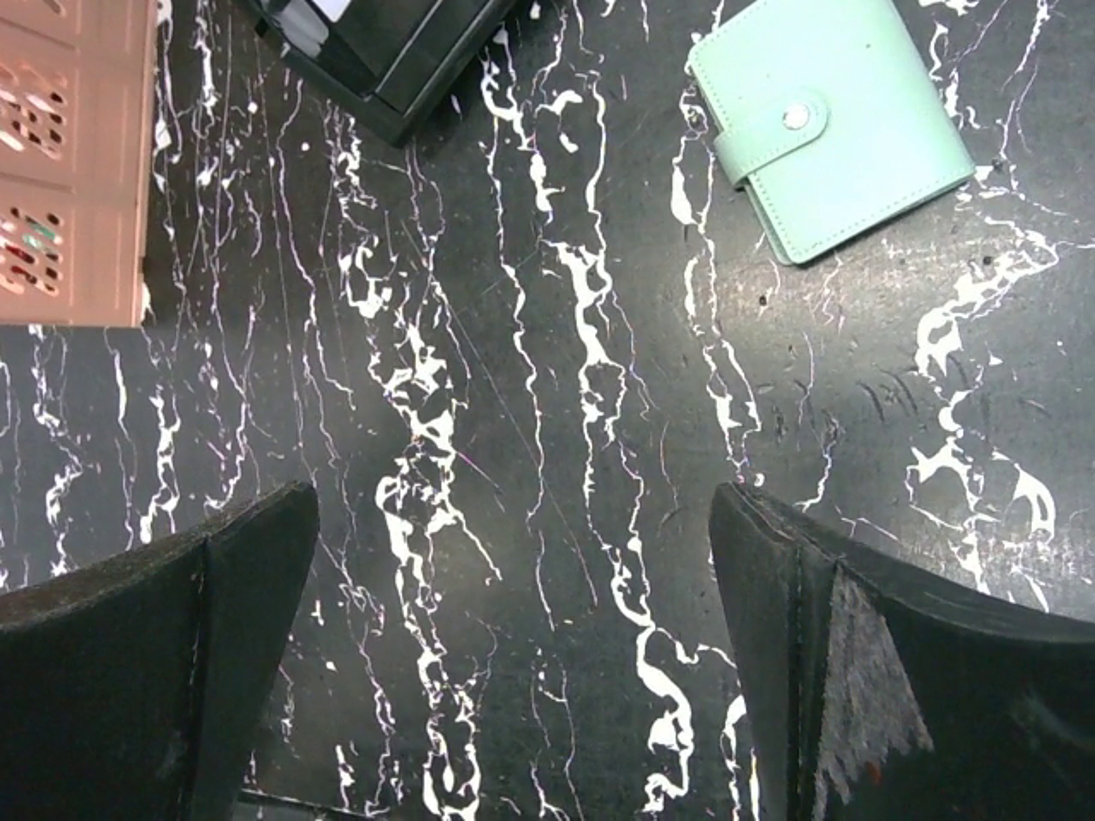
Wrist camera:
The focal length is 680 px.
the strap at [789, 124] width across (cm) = 2
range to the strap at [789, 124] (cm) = 27
